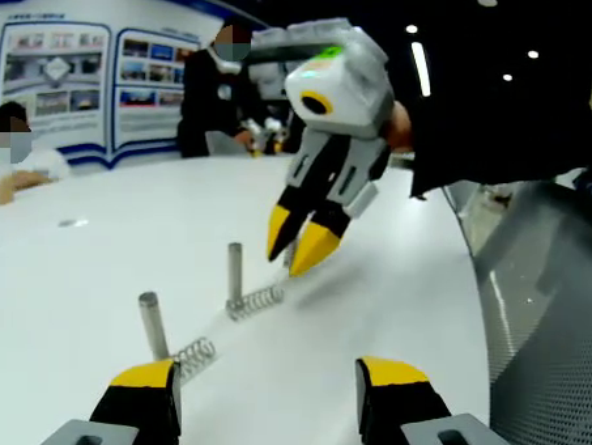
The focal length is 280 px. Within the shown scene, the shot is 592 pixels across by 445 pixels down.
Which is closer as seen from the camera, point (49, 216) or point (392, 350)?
point (392, 350)

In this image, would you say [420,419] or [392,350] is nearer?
[420,419]

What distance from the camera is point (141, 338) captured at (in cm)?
17.2

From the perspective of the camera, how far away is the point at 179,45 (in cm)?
209.1

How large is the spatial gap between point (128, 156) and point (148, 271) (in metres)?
2.256

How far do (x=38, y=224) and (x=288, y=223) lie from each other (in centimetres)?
47.1

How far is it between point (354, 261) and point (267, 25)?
382.6cm

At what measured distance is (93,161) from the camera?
68.44 inches

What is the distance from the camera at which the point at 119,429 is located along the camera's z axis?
48 mm

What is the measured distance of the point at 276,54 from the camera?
256.1 cm

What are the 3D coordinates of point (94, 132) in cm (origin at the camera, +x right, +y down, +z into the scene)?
(-155.7, -73.4, 167.8)

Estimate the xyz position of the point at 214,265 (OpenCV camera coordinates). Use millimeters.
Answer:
(-90, 47, 297)

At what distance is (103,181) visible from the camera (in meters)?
0.713

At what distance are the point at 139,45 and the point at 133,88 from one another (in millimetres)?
409

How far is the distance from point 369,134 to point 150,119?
2482 millimetres

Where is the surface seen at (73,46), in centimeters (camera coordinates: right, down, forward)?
(-159.1, -136.2, 124.1)

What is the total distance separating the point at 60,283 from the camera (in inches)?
8.25

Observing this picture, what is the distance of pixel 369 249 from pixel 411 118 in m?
0.198

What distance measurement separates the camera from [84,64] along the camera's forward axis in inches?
54.55

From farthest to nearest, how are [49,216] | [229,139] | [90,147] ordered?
[90,147]
[229,139]
[49,216]

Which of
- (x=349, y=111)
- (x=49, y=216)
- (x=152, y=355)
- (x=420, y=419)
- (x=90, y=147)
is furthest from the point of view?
(x=90, y=147)

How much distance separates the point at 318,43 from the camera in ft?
6.998

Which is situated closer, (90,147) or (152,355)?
(152,355)
